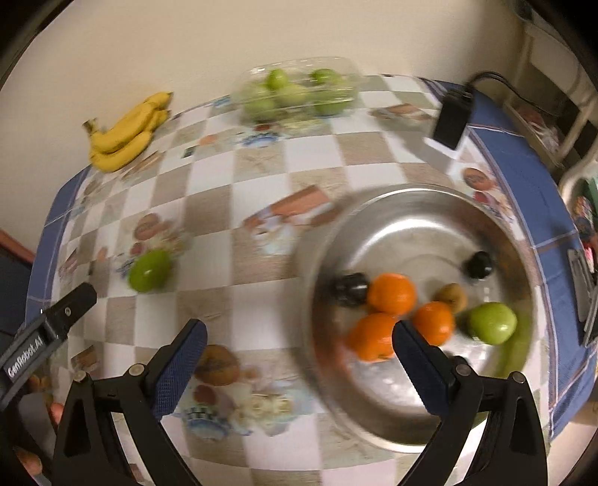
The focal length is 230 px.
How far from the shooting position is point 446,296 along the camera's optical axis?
159 mm

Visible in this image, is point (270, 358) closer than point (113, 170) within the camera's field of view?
Yes

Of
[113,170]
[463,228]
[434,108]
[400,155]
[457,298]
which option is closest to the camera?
[457,298]

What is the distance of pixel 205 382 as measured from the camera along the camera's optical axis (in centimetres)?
17.7

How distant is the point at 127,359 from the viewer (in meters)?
0.192

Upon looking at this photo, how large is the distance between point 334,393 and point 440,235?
0.565 feet

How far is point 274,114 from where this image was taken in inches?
10.78

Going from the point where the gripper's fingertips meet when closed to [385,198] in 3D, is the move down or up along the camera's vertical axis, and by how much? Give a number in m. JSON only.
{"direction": "up", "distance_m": 0.088}

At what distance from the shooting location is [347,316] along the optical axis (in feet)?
0.600

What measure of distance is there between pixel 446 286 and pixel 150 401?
0.684ft

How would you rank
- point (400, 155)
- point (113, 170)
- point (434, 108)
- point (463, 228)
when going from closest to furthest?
point (463, 228) < point (400, 155) < point (434, 108) < point (113, 170)

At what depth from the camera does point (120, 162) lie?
1.023ft

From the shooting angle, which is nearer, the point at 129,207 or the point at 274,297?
the point at 274,297

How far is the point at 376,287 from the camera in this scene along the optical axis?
0.536ft

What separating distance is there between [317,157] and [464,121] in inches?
6.91

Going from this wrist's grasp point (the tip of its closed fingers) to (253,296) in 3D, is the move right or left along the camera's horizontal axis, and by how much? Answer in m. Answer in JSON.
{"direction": "left", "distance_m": 0.041}

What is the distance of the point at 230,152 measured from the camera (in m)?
0.273

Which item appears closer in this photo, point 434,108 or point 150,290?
point 150,290

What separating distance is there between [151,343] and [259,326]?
0.128m

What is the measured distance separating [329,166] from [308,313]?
6.61 inches

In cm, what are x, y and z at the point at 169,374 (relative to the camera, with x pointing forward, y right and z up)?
(6.6, -4.7, -4.3)

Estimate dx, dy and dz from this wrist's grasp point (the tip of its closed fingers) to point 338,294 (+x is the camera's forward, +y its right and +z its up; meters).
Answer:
(0.051, 0.032, 0.007)

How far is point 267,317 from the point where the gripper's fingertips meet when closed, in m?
0.072

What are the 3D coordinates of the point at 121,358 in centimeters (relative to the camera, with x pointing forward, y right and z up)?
(19.3, -21.1, -12.1)

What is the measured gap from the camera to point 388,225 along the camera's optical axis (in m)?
0.200

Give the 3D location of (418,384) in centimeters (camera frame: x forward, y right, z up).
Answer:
(7.2, 4.8, -5.1)

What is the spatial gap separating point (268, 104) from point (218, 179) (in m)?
0.123
